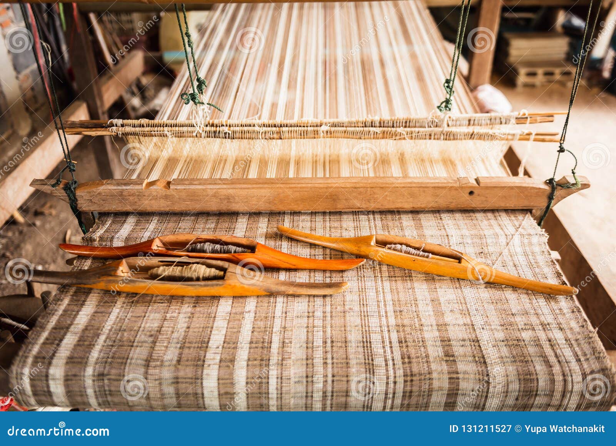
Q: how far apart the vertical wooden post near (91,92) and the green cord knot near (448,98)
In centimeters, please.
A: 105.3
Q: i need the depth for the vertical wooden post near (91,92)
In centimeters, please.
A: 165.5
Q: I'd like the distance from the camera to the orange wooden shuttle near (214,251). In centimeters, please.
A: 90.5
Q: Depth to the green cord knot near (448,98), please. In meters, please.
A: 1.005
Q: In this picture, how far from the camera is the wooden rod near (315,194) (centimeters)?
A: 97.9
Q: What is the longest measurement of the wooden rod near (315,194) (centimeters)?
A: 87.3
